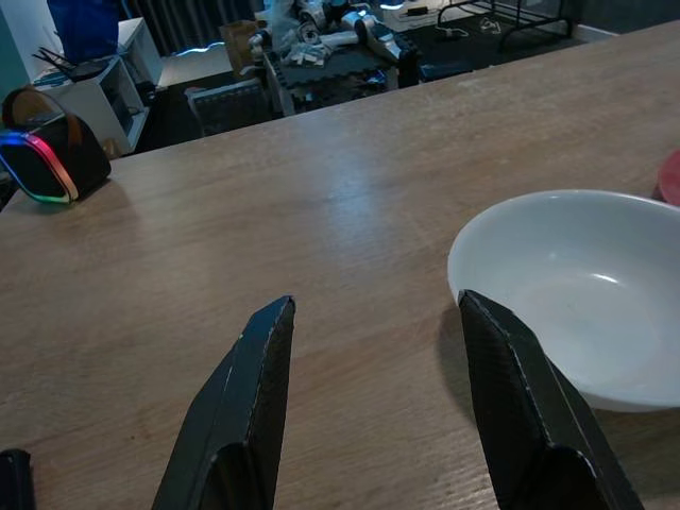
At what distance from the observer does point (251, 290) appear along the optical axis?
1.010 feet

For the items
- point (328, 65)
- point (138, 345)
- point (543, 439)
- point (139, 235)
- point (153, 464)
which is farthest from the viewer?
point (328, 65)

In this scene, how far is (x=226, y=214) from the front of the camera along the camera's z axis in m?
0.40

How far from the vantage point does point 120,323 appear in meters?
0.30

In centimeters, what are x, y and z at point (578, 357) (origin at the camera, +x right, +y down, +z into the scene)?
(12.0, 5.3, 22.7)

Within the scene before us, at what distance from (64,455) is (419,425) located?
184mm

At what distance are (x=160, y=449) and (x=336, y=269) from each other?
0.15 m

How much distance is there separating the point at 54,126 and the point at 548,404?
523 millimetres

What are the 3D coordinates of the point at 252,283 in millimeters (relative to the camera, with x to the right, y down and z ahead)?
(-68, 20, 314)

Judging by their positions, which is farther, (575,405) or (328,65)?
(328,65)

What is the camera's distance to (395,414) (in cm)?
21.7

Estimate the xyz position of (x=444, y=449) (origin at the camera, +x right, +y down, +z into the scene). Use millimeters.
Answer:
(45, 89, 200)

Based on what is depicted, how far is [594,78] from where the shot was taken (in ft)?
1.66

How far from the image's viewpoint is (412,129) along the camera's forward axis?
1.563 ft

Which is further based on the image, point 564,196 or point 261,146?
point 261,146

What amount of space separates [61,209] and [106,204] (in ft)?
0.17

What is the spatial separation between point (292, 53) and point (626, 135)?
142.5 cm

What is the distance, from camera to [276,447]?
0.09 meters

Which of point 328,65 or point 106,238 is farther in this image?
point 328,65

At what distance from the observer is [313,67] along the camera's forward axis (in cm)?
156.7

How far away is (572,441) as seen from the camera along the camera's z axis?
6.5cm

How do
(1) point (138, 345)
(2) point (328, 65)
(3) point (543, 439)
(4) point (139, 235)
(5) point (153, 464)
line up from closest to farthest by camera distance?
(3) point (543, 439)
(5) point (153, 464)
(1) point (138, 345)
(4) point (139, 235)
(2) point (328, 65)

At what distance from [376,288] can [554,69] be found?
436 millimetres
